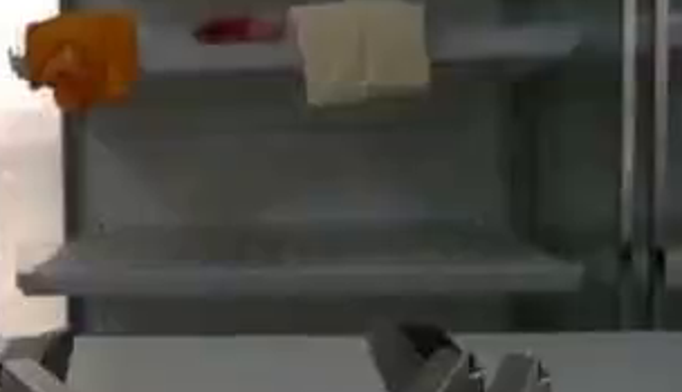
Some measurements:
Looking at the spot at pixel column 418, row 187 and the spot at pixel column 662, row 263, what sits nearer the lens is the spot at pixel column 662, row 263.
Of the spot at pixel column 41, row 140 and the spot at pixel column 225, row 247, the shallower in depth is the spot at pixel column 225, row 247.
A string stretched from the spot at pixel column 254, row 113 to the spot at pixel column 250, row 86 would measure 0.06m.
